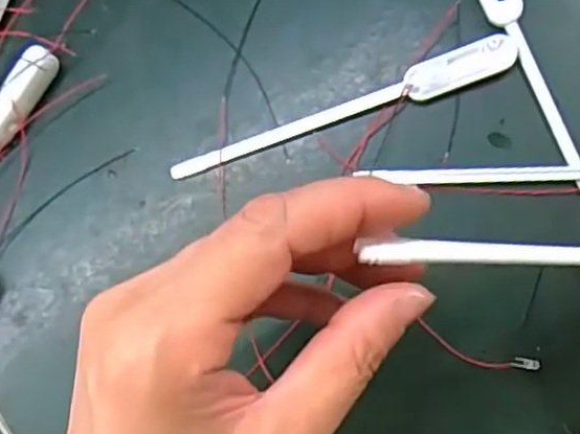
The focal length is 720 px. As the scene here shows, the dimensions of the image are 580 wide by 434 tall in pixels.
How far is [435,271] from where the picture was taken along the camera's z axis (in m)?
0.284

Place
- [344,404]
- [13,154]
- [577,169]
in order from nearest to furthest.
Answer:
[344,404] < [577,169] < [13,154]

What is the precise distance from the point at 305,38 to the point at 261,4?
0.024m

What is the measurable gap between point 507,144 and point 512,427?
11.2 cm

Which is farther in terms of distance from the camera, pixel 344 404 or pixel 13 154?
pixel 13 154

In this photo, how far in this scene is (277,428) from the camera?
0.595 feet

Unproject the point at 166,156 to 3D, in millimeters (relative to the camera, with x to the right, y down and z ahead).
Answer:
(-51, -25, 306)

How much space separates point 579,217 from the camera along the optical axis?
28.0 centimetres

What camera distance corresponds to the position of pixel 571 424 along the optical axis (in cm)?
27.4

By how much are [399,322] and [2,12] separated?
22.5 cm

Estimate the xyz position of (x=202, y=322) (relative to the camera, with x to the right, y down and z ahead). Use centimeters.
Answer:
(-2.0, 2.4, 16.6)

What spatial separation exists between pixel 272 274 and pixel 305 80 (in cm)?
15.1

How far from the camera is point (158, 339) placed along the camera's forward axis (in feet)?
0.539

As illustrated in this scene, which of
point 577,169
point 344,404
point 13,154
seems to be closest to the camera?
point 344,404

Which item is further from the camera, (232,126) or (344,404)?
(232,126)

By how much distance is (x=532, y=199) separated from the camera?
0.936 feet

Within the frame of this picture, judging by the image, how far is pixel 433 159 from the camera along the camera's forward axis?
29.2cm

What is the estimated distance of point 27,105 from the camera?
30.5 cm

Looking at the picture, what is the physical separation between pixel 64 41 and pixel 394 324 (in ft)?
0.651

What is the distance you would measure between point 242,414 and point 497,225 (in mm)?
151

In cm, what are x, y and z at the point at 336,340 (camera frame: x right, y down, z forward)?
(1.2, 3.3, 19.0)

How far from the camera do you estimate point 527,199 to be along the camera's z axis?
28.6 cm

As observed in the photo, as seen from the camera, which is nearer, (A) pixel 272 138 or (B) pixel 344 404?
(B) pixel 344 404
